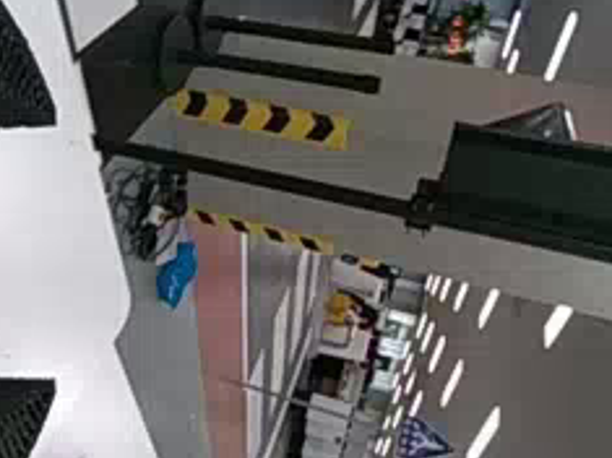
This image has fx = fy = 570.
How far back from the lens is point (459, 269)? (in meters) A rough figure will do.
From the look of it, point (459, 269) is 2.6 metres from the camera.

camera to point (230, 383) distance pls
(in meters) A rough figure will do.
Measured from the camera, point (230, 383) is 5.1 metres away.

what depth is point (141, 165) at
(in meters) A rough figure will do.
The z-distance from the camera to point (141, 165) is 2.3 metres.

